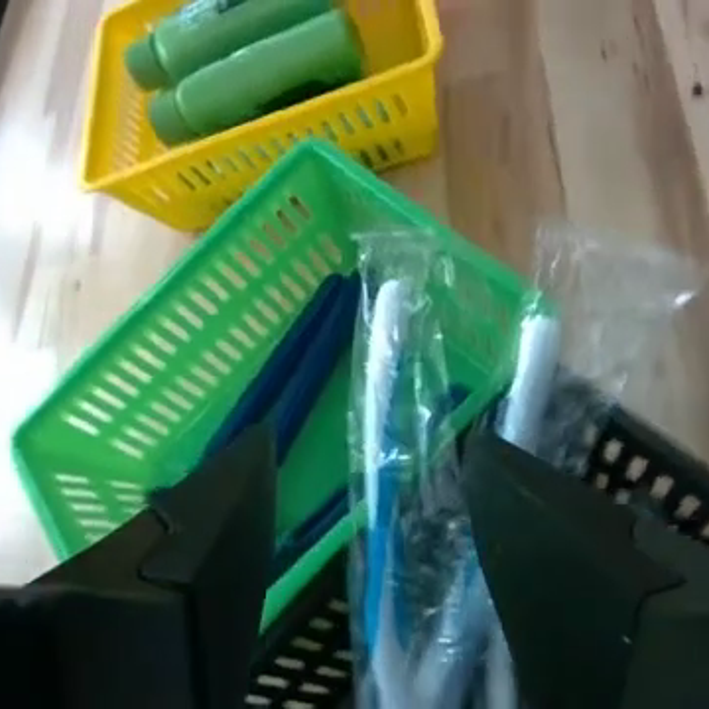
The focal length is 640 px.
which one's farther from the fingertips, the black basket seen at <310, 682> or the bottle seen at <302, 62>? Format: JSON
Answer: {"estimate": "bottle"}
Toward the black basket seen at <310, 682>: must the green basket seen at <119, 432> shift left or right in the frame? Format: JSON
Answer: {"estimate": "right"}
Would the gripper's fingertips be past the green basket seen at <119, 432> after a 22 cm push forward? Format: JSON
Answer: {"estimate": true}
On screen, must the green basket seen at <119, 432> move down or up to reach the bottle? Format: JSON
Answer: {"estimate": "up"}
